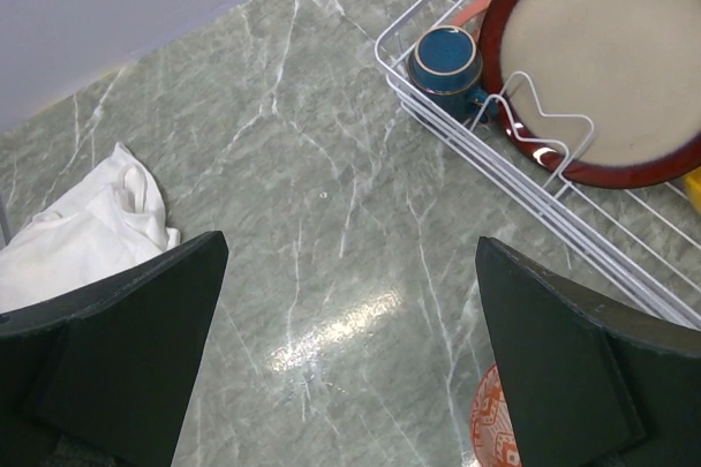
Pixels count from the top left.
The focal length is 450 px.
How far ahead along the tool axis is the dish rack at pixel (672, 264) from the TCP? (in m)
0.128

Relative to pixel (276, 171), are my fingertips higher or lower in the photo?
lower

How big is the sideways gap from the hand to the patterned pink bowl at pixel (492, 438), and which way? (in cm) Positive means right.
+10.6

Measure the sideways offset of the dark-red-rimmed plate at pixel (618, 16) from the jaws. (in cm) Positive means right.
+19.8

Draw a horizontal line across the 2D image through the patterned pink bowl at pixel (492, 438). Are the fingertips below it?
no

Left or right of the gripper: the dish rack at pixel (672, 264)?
right

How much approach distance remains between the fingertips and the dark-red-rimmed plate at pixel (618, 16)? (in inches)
9.8

